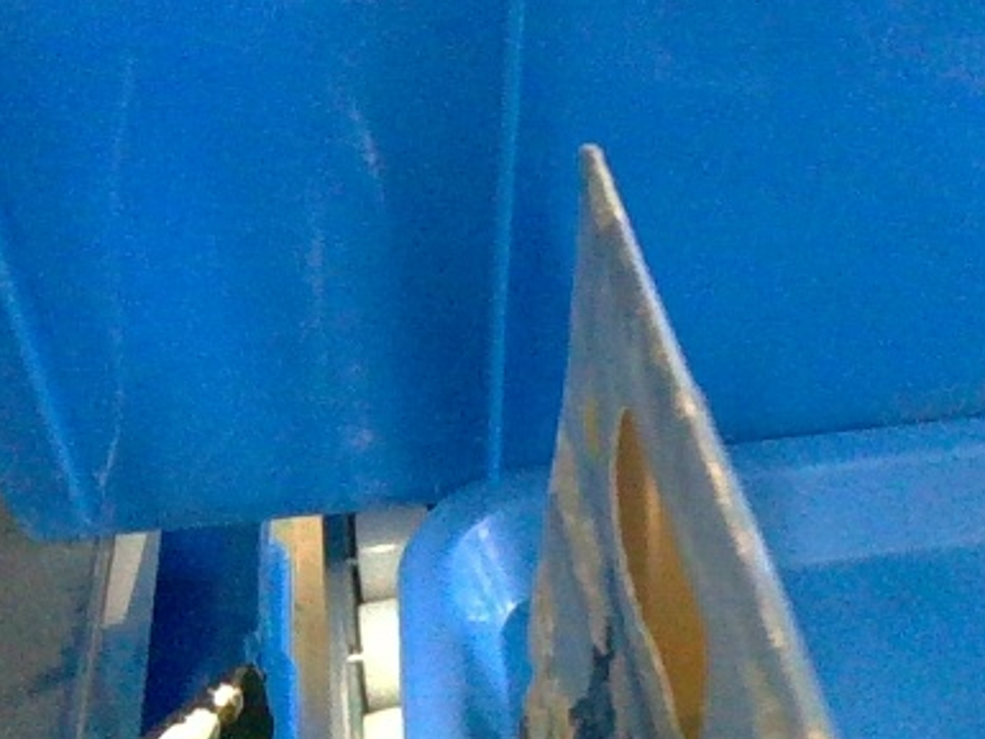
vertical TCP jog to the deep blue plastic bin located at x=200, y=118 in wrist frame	3 cm up
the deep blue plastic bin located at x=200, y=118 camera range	19 cm
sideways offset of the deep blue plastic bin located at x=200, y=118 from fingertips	9 cm left
